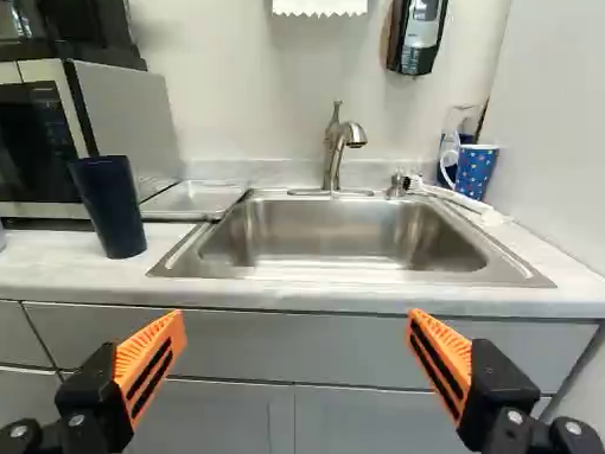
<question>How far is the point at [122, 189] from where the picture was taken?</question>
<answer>429 mm</answer>
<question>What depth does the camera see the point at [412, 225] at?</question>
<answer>757 mm</answer>
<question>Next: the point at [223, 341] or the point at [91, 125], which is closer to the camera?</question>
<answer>the point at [223, 341]</answer>
